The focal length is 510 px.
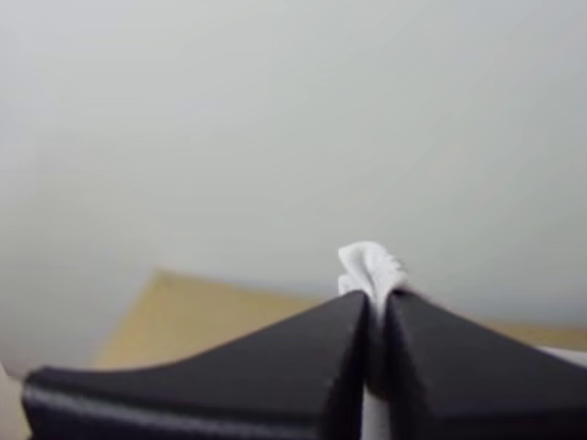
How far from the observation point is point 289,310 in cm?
65.0

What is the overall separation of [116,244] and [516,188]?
0.56 meters

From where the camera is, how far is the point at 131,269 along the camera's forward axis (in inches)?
28.22

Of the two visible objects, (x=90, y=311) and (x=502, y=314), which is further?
(x=90, y=311)

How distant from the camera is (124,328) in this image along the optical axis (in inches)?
22.94

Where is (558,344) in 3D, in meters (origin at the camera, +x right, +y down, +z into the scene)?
(0.348, 0.178, 0.595)

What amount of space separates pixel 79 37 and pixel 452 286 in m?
0.60

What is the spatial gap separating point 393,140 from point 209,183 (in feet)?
0.78

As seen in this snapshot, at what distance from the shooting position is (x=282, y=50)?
0.56 m

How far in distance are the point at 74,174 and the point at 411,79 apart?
482mm

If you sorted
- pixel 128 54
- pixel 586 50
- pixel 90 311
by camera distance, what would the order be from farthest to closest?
pixel 90 311, pixel 128 54, pixel 586 50

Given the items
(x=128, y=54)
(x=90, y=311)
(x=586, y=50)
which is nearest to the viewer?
(x=586, y=50)

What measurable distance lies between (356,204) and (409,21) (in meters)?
0.23

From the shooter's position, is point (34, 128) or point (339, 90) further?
point (34, 128)

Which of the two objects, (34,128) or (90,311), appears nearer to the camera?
(34,128)

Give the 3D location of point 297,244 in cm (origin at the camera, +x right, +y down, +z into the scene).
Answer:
(0.4, 3.2, 65.7)

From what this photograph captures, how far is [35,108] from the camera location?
25.59 inches

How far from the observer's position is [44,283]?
76.9 centimetres

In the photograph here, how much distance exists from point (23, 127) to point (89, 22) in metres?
0.20

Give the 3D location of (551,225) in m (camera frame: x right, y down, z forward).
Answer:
(0.334, 0.013, 0.596)

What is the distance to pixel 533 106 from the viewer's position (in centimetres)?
53.5

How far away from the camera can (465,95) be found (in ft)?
1.78

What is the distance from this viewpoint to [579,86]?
51.4 centimetres
